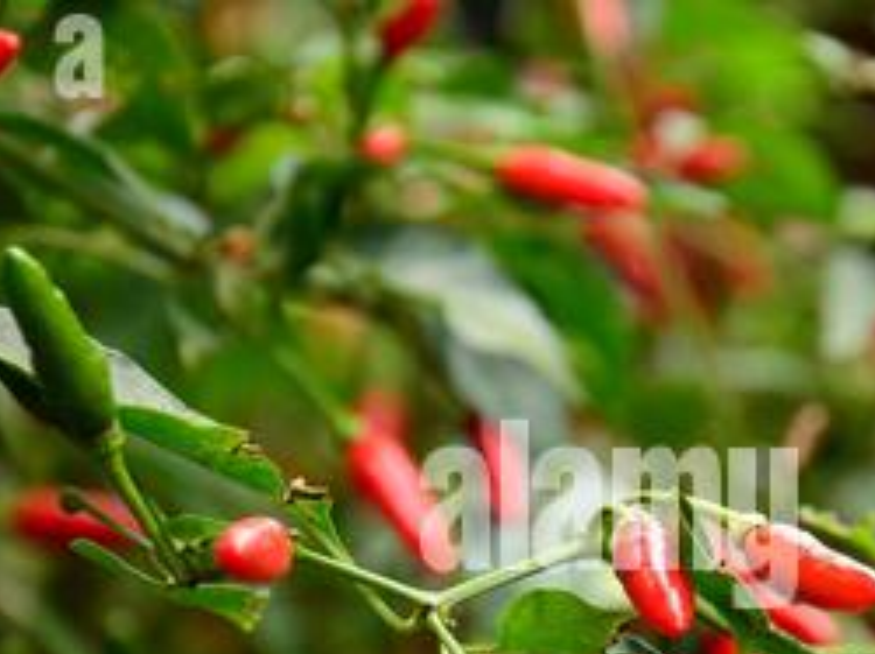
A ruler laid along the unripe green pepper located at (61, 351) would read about 24 mm.
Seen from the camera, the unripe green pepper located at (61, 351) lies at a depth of 359 mm.
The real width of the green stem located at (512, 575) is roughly 2 mm.
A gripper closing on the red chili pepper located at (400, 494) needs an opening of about 8 mm.
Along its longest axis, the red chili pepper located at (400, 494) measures 26 mm.
